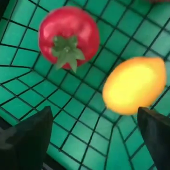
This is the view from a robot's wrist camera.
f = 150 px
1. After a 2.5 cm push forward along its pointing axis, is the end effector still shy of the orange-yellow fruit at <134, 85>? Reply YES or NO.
YES
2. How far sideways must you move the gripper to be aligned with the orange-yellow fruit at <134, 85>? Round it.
right by 4 cm
